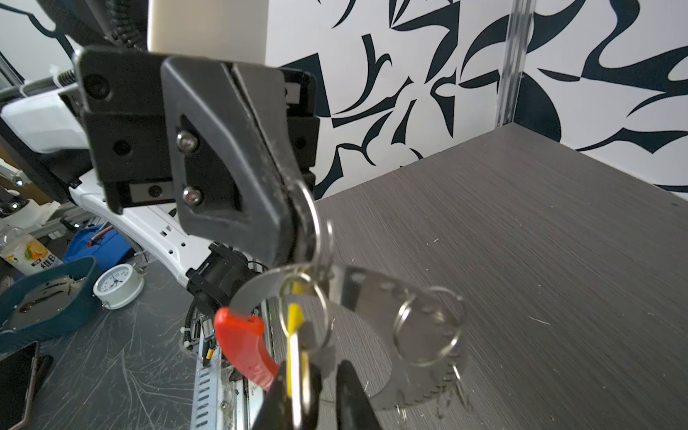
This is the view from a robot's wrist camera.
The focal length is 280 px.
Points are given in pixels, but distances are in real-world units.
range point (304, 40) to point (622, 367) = 679mm
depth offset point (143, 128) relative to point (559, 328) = -295mm
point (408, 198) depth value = 645mm
